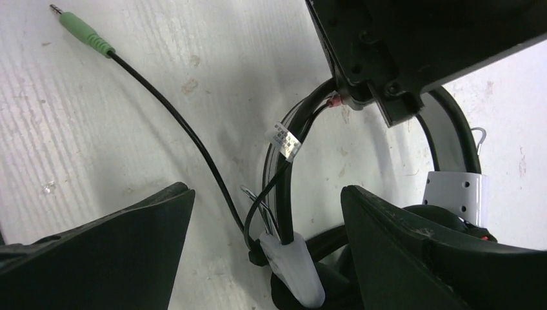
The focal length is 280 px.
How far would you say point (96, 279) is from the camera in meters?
0.069

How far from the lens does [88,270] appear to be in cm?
6.6

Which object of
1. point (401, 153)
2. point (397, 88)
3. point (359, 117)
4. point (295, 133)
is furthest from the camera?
point (401, 153)

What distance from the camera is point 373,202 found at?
11.0cm

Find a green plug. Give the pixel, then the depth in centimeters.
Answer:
[80,29], 14.9 centimeters

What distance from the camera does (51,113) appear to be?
0.145 metres

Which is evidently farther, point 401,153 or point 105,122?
point 401,153

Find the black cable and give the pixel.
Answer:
(176, 115)

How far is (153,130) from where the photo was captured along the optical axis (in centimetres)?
16.6

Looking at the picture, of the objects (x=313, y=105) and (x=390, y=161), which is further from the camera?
(x=390, y=161)

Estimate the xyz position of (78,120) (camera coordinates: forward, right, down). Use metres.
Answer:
(0.150, -0.105, -0.018)

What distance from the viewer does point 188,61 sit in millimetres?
174

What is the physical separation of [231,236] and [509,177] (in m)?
0.355

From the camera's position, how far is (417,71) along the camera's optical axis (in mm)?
90

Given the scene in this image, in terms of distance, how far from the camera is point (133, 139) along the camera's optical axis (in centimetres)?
16.2

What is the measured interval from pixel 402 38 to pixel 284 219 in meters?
0.097

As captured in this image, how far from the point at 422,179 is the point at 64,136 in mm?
287

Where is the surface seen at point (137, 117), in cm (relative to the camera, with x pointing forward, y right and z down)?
(16.3, -7.8, -2.1)

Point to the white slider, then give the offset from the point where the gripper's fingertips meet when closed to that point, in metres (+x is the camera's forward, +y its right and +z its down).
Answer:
(294, 268), offset (-0.008, 0.015, 0.039)

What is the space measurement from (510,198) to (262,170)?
338 mm
